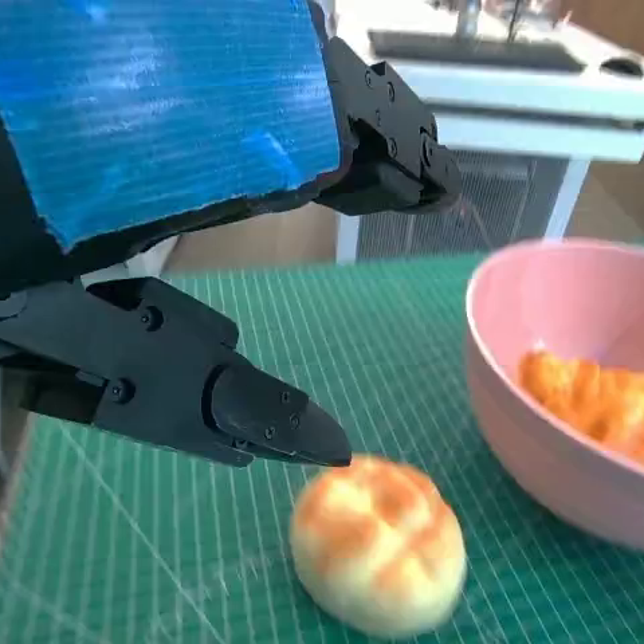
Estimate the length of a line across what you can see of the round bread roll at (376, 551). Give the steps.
Actual size ≈ 7.1 cm
Endpoints: (304, 586), (454, 514)
Apparent size = √((454 − 304)² + (586 − 514)²) = 166 px
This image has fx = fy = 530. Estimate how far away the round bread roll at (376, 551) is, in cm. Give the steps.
Depth = focal length × actual size / apparent size = 530 × 7.1 / 166 = 22.7 cm
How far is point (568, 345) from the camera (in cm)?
34.0
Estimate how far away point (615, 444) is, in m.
0.255
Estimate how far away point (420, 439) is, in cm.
31.4
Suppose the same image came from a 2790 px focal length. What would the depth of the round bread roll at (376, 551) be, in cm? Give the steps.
Depth = focal length × actual size / apparent size = 2790 × 7.1 / 166 = 119.3 cm
